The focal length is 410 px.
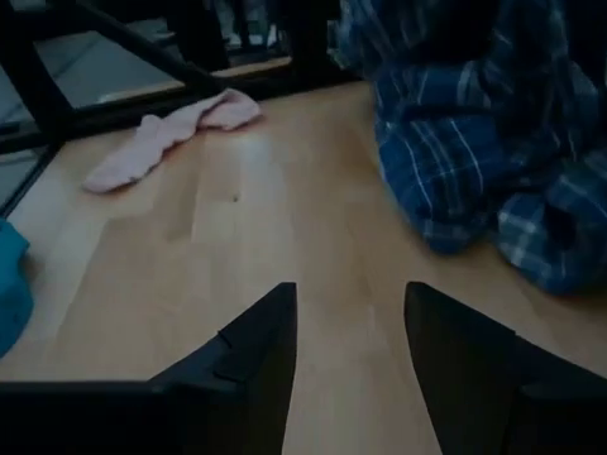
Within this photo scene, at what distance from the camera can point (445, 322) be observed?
0.261 feet

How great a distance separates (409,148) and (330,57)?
296 millimetres

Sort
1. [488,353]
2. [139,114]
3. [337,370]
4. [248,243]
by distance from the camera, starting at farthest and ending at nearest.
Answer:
[139,114]
[248,243]
[337,370]
[488,353]

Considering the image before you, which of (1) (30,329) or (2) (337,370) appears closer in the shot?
(2) (337,370)

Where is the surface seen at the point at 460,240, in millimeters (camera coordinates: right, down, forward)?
(108, 9, 280)

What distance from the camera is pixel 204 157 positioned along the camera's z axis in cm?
45.7

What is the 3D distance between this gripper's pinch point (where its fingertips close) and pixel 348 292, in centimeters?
16.7

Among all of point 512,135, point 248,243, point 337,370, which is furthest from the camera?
point 248,243

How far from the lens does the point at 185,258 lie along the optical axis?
327 mm

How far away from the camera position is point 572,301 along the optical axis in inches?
9.39

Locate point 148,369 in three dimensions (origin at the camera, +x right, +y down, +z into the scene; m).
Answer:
(-0.094, 0.086, 0.249)

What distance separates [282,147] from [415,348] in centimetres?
37.3

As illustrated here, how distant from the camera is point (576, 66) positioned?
25.2cm

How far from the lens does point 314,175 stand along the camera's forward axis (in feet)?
1.293

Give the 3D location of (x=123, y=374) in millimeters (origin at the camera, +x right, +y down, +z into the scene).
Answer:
(-110, 90, 250)

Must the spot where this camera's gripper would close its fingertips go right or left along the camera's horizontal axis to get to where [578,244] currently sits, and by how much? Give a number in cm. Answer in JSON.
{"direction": "right", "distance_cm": 14.3}

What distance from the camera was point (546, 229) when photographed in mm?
243

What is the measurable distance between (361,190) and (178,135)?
0.254 m

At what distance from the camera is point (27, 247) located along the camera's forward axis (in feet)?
1.136

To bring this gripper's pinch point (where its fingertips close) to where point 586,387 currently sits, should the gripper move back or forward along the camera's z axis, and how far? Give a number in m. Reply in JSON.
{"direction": "back", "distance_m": 0.054}

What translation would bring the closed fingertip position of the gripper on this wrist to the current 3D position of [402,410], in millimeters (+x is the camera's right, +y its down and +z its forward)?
(37, 73, 95)

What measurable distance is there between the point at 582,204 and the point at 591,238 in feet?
0.064

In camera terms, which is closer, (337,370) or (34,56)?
(337,370)

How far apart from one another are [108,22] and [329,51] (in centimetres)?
27.8

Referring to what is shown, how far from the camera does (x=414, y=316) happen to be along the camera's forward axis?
98 millimetres

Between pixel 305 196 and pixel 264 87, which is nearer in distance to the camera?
pixel 305 196

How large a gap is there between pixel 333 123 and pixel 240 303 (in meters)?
0.272
